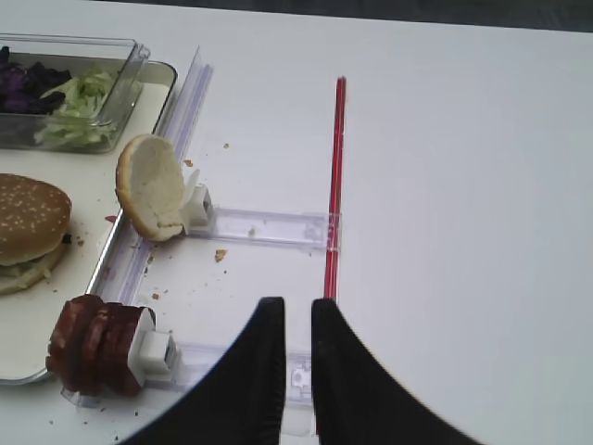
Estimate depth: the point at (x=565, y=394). In this image, the depth of the point at (x=565, y=394) is roughly 33.0 cm.
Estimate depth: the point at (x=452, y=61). In this image, the depth of the point at (x=452, y=61) is roughly 57.6 cm.
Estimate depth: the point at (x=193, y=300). In this image, the depth of the point at (x=193, y=300) is roughly 36.8 cm.
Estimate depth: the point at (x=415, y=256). In this image, the depth of the point at (x=415, y=256) is roughly 39.8 cm.
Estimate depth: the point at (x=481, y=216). In this image, the depth of the point at (x=481, y=216) is roughly 42.7 cm.
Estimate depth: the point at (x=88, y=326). In this image, the depth of the point at (x=88, y=326) is roughly 29.0 cm.
